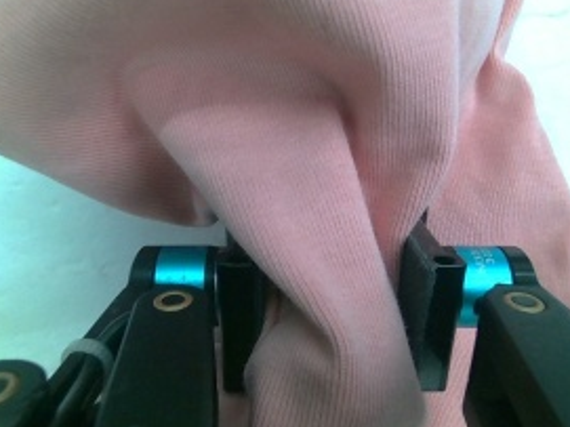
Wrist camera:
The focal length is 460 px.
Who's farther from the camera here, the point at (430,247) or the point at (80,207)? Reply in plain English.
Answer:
The farther one is the point at (80,207).
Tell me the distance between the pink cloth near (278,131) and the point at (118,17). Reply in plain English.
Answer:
Roughly 33 mm in a straight line.
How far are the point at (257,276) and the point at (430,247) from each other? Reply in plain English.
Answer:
34 mm
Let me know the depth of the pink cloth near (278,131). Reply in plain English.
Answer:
The depth is 83 mm.
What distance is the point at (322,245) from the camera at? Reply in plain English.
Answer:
About 83 mm from the camera.
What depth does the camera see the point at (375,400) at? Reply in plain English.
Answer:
Approximately 83 mm.
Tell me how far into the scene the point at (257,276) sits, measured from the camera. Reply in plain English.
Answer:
I'd estimate 85 mm.
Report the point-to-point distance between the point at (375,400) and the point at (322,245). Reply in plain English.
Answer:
About 30 mm apart.
